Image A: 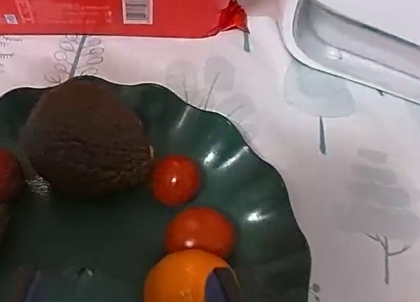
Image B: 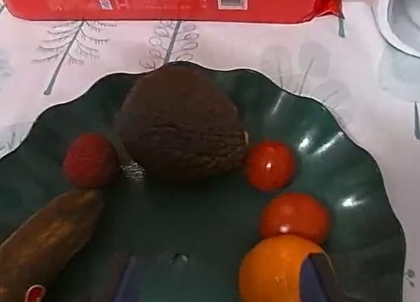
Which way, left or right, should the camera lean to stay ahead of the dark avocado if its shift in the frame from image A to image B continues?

right

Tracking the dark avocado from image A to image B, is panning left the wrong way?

yes

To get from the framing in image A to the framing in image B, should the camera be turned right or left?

left

